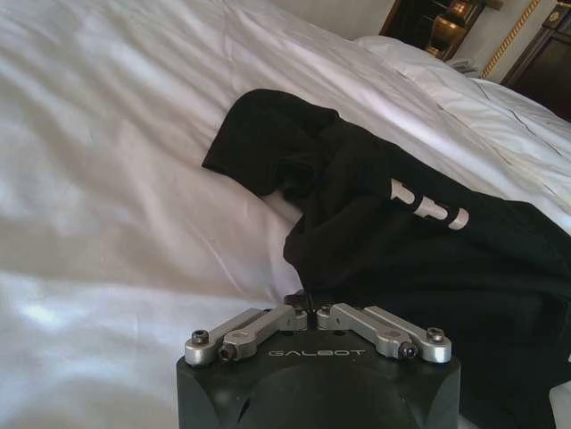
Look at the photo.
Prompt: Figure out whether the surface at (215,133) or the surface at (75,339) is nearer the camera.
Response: the surface at (75,339)

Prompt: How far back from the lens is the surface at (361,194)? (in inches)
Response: 12.3 inches

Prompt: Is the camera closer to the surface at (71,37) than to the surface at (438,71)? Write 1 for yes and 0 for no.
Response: 1

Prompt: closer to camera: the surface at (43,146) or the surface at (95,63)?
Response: the surface at (43,146)

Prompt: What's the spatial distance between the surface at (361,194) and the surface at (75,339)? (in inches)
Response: 9.3 inches

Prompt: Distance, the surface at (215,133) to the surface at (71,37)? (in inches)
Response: 9.0 inches

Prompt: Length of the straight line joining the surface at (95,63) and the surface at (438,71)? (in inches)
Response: 44.6 inches

